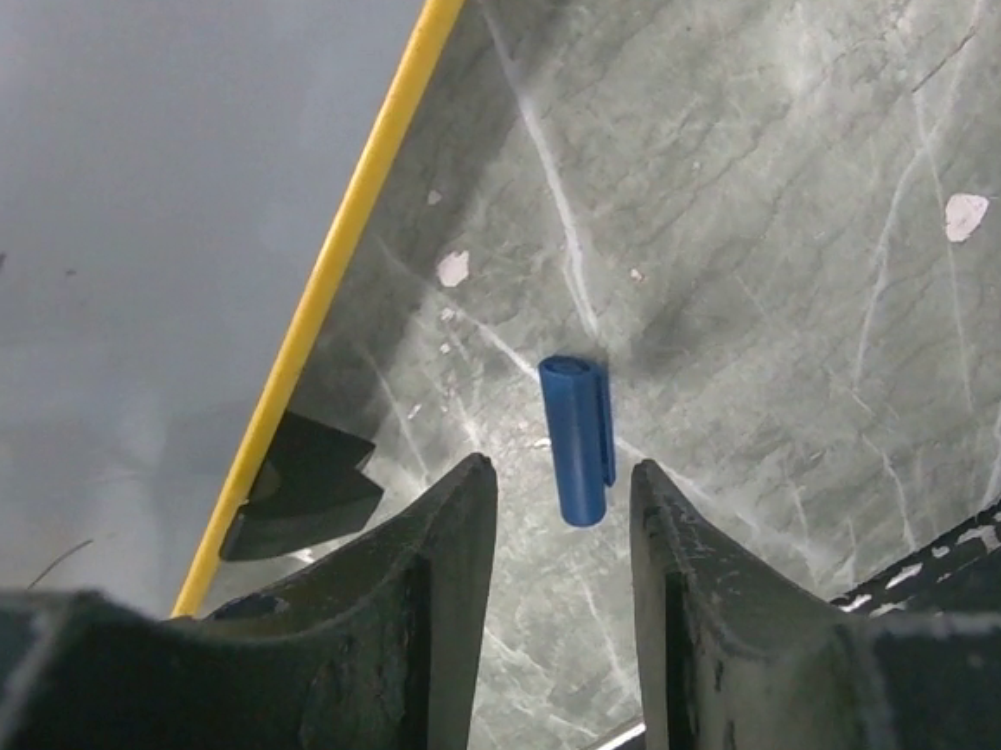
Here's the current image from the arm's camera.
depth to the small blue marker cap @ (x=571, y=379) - 0.16 metres
